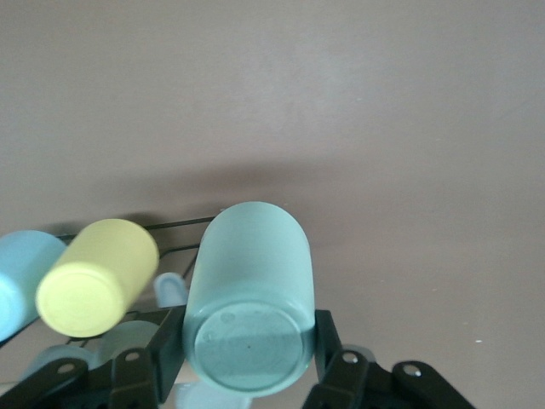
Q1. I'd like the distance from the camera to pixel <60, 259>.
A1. About 24 cm.

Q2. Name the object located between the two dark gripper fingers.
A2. A light teal cup

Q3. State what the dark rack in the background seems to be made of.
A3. It seems to be made of thin metal wire with a dark finish.

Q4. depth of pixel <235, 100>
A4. About 34 cm.

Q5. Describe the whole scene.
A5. A robot gripper with black fingers reaches in from the bottom of the view around a light teal cup. To the left are a yellow cup, a blue cup and other pale bluish items, near a dark wire rack. The rest of the view is a plain greyish-beige surface with soft shadows.

